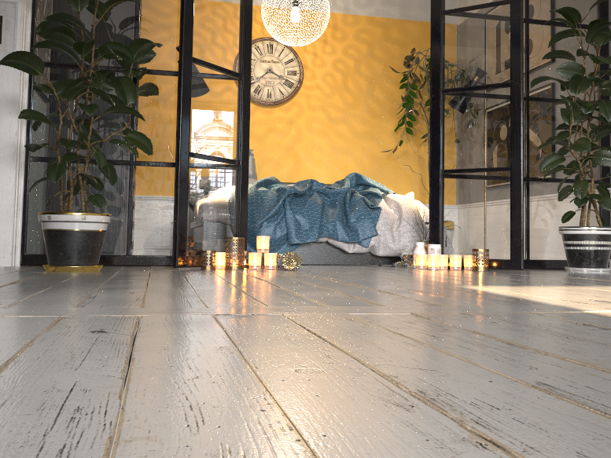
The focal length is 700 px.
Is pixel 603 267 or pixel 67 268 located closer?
pixel 67 268

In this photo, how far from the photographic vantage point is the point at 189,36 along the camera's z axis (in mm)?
3983

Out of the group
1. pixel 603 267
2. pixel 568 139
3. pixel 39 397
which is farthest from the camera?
pixel 568 139

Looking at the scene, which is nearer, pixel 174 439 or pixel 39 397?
pixel 174 439

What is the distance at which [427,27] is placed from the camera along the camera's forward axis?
7.58 metres

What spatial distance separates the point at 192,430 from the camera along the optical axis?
623mm

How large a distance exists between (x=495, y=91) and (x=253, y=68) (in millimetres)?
3268

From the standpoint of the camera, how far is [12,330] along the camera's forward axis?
130 cm

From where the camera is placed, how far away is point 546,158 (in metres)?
4.40

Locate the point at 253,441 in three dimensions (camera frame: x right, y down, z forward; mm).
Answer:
(-43, 177, 592)

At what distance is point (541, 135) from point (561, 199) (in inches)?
23.4

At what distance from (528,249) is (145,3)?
3.06m

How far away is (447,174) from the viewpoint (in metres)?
4.68

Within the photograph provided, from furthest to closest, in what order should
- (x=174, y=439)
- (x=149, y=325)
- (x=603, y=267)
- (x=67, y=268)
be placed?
1. (x=603, y=267)
2. (x=67, y=268)
3. (x=149, y=325)
4. (x=174, y=439)

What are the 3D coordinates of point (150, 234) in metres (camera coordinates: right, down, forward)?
(-0.96, 0.03, 4.34)

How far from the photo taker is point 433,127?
473 cm

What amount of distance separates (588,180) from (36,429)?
494 cm

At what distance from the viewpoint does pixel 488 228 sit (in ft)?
14.8

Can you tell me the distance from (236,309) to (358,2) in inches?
249

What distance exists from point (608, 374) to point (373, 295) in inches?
52.1

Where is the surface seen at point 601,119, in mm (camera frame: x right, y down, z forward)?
(1882, -695, 4344)

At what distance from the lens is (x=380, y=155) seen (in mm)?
7441
